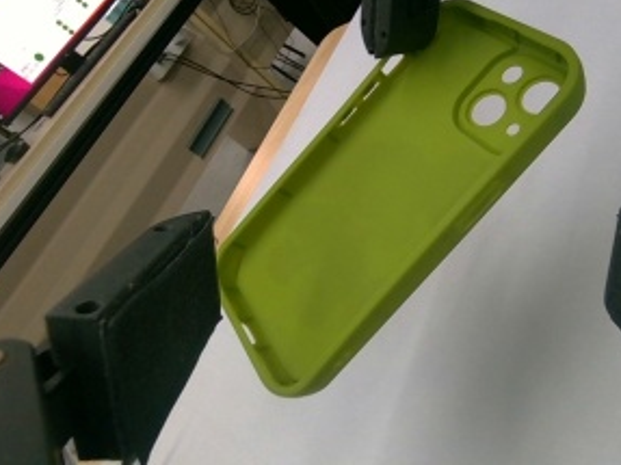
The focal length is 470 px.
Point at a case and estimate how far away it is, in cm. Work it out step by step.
Position in the image: (392, 195)
Endpoints: (243, 344), (532, 28)
Size in pixels = sqrt((532 - 243)^2 + (344 - 28)^2) = 428 px
True size ≈ 15.7 cm
Distance from the camera = focal length * true size / size in pixels = 470 * 15.7 / 428 = 17.2 cm
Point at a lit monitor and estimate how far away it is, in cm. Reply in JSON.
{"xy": [3, 11], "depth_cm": 146.7}
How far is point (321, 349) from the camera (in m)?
0.172
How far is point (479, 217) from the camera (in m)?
0.155
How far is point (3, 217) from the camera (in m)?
1.166
